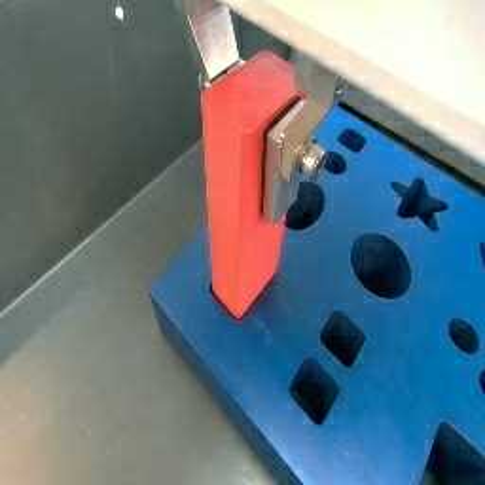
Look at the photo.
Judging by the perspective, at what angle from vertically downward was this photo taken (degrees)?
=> 37
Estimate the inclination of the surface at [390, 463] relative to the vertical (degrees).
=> 89
